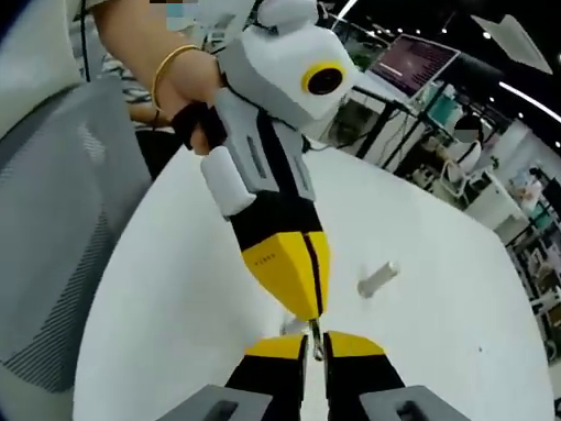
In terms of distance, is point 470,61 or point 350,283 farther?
point 470,61

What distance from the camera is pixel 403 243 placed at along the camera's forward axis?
383mm

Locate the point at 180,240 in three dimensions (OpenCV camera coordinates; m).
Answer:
(-0.115, 0.032, 0.250)

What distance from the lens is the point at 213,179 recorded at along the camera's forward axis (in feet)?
0.35

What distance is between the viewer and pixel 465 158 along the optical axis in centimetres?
161.0

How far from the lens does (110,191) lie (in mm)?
235

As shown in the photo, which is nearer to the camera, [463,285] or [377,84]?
[463,285]

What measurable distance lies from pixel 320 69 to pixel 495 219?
376.0 cm

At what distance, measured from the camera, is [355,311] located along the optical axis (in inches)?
10.06

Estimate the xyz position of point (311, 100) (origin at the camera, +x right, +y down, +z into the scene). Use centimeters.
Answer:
(1.9, -7.2, 13.9)

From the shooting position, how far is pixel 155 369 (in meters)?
0.15

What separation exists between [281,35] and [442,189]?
255.3 cm

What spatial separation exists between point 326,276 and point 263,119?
0.349 ft

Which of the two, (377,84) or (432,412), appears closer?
(432,412)

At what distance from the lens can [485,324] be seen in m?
0.30

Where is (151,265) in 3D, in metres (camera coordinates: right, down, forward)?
(-0.139, 0.054, 0.216)

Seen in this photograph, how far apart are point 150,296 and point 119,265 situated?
0.05m

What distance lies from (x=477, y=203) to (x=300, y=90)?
3.75m

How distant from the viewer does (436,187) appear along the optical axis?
2.04 m

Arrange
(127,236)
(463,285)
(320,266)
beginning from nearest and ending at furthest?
1. (320,266)
2. (127,236)
3. (463,285)

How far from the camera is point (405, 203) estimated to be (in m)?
0.50

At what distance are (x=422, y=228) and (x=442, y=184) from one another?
197.7 centimetres

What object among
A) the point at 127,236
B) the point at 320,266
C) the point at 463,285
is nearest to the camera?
the point at 320,266
